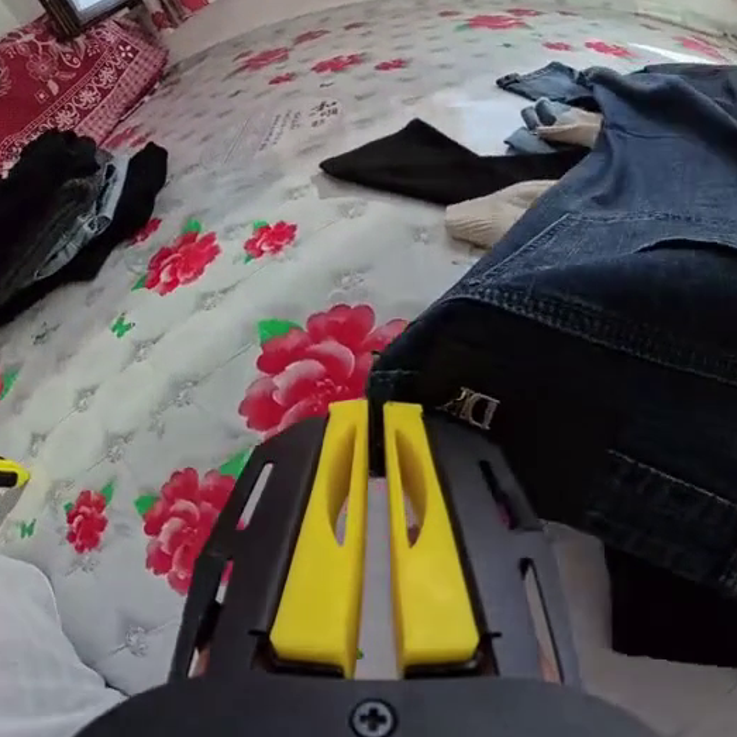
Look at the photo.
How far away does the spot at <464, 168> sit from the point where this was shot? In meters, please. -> 0.796 meters
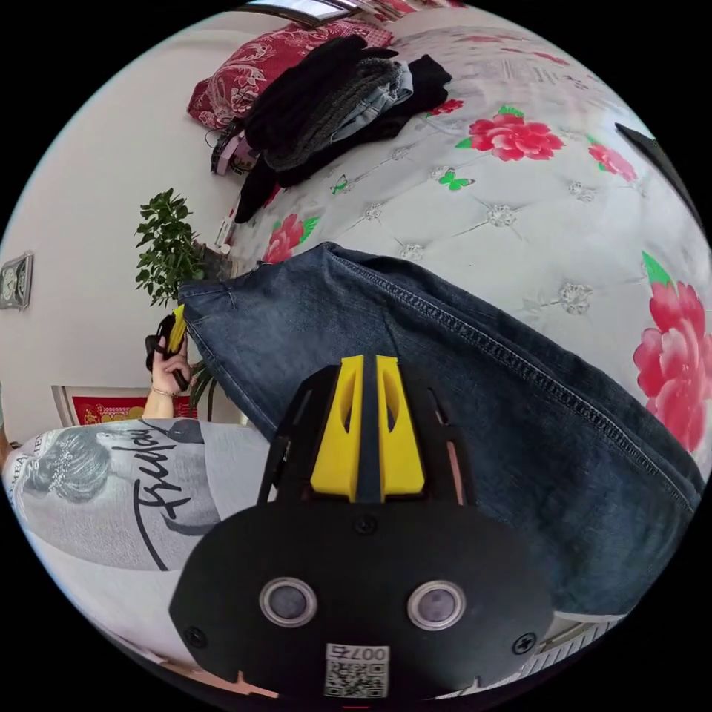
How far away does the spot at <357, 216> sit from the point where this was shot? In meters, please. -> 0.431 meters
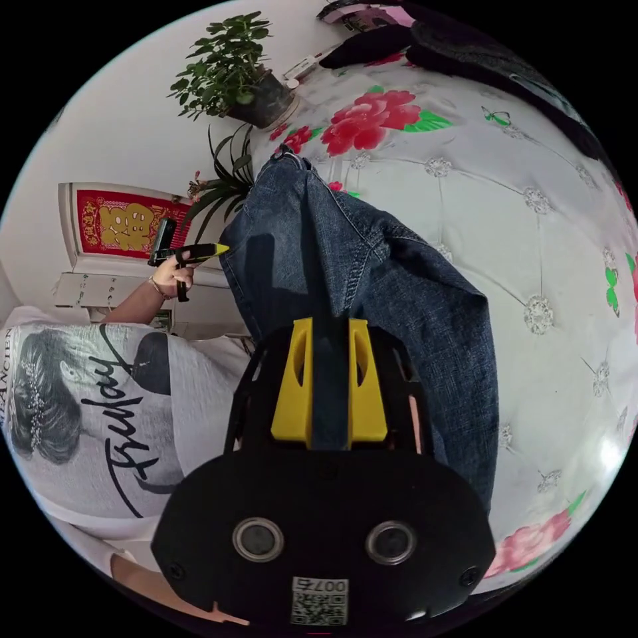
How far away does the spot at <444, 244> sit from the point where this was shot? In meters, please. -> 0.232 meters
